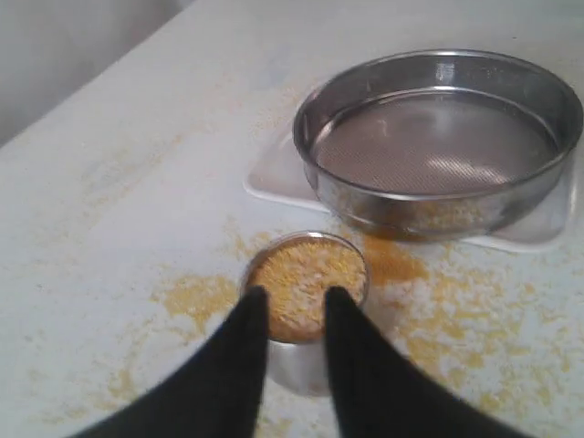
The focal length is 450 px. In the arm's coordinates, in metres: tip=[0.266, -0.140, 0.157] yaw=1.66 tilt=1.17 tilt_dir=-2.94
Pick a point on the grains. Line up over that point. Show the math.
Grains: pixel (306, 268)
Where the gripper would land: below the image
Offset right in the image ~ -0.013 m
Offset up in the image ~ 0.076 m
Image right, in the arm's axes = (cos(yaw), sin(yaw)) = (cos(1.66), sin(1.66)) = (-0.089, 0.996)
Image up, in the arm's axes = (-sin(yaw), cos(yaw)) = (-0.996, -0.089)
Move = offset right * image right + offset up * image up = -0.013 * (-0.089, 0.996) + 0.076 * (-0.996, -0.089) = (-0.075, -0.020) m
Target = tip + move = (0.266, -0.140) + (-0.075, -0.020) = (0.191, -0.160) m
Length of the move = sqrt((-0.075)**2 + (-0.020)**2) = 0.078 m
Lined up to begin with (within 0.02 m)? 0.078 >= 0.02, so no
